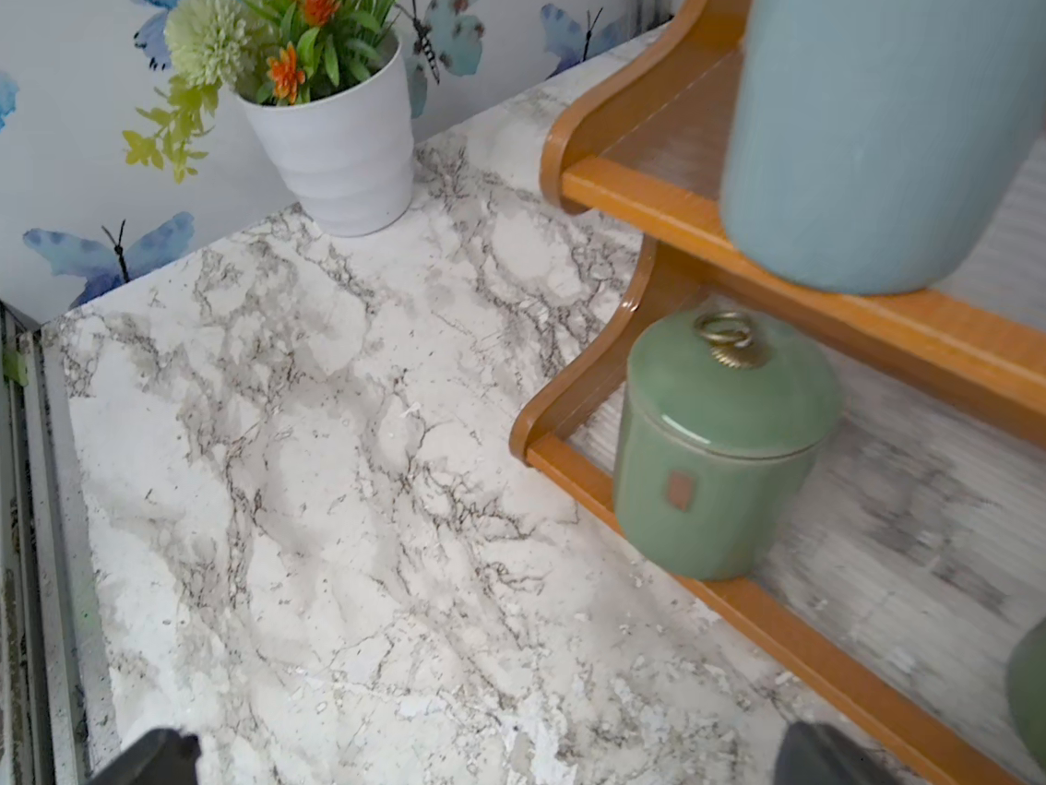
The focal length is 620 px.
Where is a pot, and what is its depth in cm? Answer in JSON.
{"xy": [335, 143], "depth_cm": 43.9}
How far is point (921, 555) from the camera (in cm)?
29.1
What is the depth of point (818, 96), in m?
0.156
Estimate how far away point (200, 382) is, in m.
0.443
